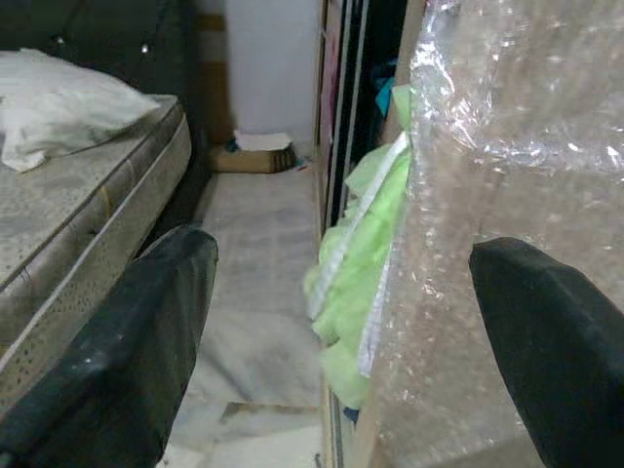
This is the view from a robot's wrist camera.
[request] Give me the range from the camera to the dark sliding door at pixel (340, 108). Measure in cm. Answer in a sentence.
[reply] The distance from the camera to the dark sliding door at pixel (340, 108) comes out to 97.8 cm.
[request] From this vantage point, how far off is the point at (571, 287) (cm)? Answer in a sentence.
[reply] The distance between the lens and the point at (571, 287) is 7.0 cm.
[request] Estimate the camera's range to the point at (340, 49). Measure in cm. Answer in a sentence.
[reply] From where the picture was taken, the point at (340, 49) is about 93.4 cm away.
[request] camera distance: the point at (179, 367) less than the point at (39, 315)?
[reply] Yes.
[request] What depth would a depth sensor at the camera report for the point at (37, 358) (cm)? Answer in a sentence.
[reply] The distance from the camera to the point at (37, 358) is 61.2 cm.
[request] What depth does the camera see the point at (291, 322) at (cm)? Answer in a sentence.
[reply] The depth of the point at (291, 322) is 105.2 cm.
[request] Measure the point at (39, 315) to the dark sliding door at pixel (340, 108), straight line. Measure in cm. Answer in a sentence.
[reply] A string stretched from the point at (39, 315) to the dark sliding door at pixel (340, 108) would measure 75.1 cm.
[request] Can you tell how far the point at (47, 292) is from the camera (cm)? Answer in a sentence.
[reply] The depth of the point at (47, 292) is 65.6 cm.
